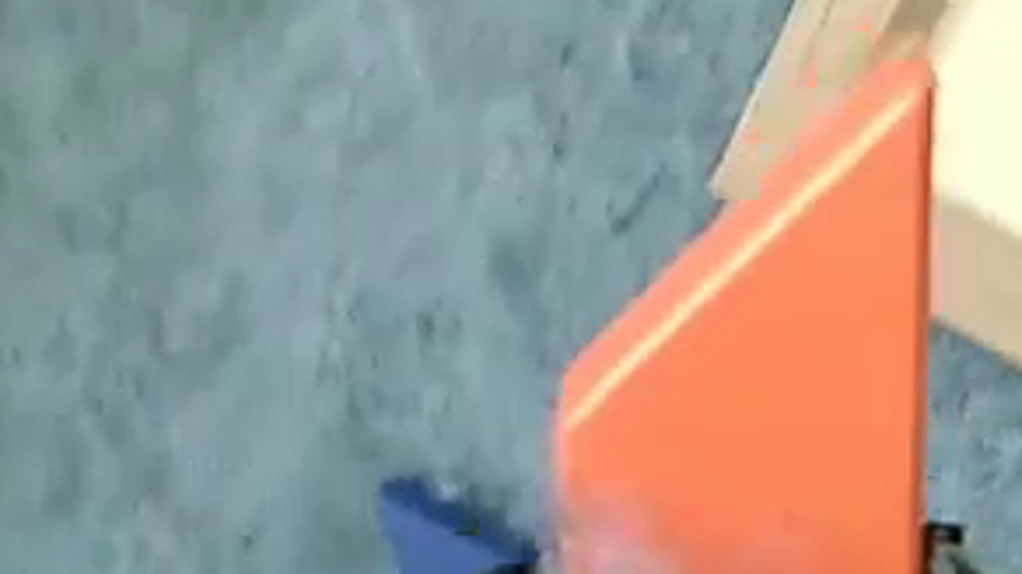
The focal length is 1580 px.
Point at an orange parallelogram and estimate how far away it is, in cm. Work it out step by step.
Position in the image: (740, 425)
Edge pixels: (563, 503), (923, 511)
Size in pixels = sqrt((923 - 563)^2 + (511 - 503)^2) = 360 px
True size: about 2.6 cm
Distance = focal length * true size / size in pixels = 1580 * 2.6 / 360 = 11.4 cm
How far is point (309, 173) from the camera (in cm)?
18.8
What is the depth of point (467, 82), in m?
0.18
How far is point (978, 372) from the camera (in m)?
0.17
